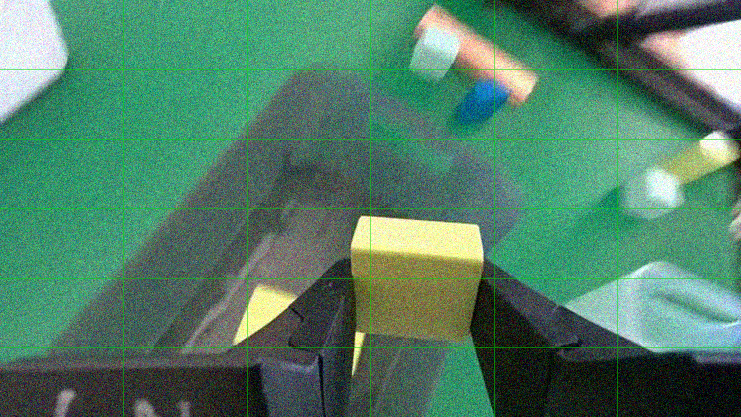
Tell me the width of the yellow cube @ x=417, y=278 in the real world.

3.0 centimetres

